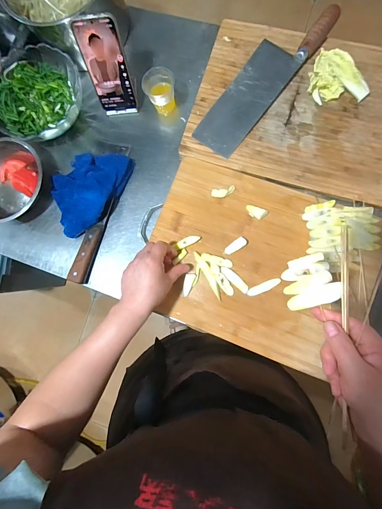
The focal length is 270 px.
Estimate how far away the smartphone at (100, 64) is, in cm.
49.7
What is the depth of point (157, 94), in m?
0.50
